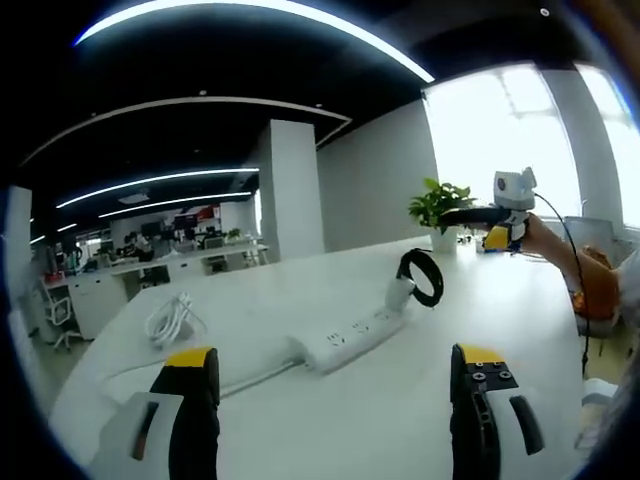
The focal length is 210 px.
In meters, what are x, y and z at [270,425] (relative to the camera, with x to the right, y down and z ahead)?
(-0.055, 0.161, 0.140)

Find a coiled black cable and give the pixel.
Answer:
(421, 277)

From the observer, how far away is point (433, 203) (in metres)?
0.913

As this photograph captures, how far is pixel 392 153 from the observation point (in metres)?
2.629

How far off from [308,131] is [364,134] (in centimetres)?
89.5

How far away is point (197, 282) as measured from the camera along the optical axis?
75.7cm

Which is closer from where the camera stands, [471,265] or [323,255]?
[471,265]

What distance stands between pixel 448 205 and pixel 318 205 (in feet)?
8.354

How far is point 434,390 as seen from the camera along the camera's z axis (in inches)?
6.60

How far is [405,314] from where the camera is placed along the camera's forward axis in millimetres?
330

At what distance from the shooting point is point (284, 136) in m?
2.790

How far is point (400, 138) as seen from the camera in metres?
2.457

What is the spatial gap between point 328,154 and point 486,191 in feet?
9.550

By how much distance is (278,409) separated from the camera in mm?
164

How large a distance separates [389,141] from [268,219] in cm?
211.0

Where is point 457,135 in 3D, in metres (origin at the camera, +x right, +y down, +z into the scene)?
(1.456, -1.324, 1.824)

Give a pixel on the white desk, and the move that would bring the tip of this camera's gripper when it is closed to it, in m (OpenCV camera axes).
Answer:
(400,420), offset (0.067, 0.104, 0.015)

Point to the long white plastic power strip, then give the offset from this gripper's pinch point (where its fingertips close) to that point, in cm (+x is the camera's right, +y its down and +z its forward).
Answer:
(352,338), offset (3.3, 6.7, 14.5)

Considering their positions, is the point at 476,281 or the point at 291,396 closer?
the point at 291,396

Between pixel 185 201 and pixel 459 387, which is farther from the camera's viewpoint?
pixel 185 201
